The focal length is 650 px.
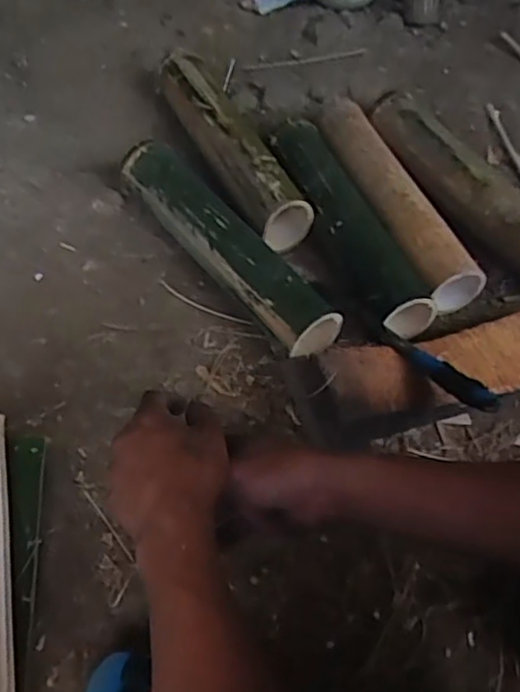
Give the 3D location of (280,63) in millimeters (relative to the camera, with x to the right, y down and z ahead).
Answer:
(46, -625, 1463)

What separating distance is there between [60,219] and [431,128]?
27.56 inches

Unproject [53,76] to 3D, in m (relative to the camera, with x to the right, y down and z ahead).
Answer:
(-0.424, -0.553, 1.349)

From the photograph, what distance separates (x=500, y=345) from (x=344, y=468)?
0.532m

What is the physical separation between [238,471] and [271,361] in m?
0.539

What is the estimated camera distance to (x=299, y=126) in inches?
46.46

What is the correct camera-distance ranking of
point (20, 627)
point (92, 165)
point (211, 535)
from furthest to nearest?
point (92, 165), point (20, 627), point (211, 535)

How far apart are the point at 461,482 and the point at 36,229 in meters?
0.877

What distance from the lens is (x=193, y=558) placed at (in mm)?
348

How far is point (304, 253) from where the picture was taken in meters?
1.130

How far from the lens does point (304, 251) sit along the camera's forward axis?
1.130 meters

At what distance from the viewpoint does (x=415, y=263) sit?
40.09 inches

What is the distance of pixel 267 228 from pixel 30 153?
0.476m

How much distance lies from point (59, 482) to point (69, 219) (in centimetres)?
52.0

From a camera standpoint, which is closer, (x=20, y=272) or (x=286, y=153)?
(x=20, y=272)

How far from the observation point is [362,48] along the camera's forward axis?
4.957 ft

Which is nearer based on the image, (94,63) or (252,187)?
(252,187)

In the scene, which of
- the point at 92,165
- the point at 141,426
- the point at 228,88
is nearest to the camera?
the point at 141,426

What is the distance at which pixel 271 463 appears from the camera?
44.1 centimetres

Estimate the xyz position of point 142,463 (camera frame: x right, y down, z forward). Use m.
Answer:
(-0.075, 0.075, 0.411)

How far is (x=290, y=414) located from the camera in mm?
904

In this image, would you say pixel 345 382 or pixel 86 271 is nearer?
pixel 345 382

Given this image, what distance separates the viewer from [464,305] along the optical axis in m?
1.059
